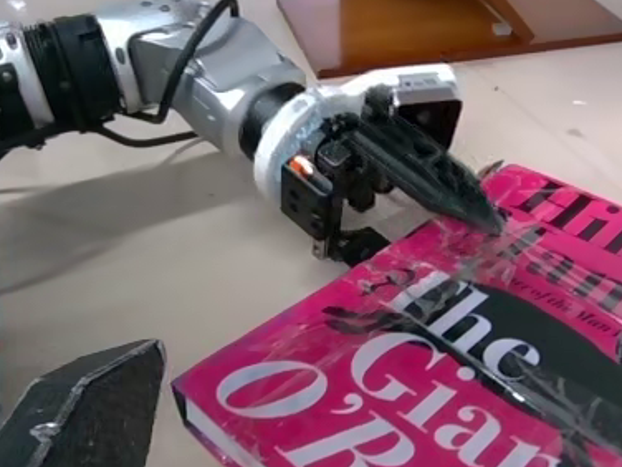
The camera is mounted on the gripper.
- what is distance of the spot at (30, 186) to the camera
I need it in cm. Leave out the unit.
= 44.0
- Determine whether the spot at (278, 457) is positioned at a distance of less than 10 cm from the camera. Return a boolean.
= False
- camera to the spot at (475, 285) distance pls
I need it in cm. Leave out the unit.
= 29.2
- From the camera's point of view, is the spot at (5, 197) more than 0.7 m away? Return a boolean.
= False
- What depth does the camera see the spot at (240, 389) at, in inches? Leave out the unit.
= 9.8
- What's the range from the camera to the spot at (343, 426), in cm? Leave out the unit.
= 23.3
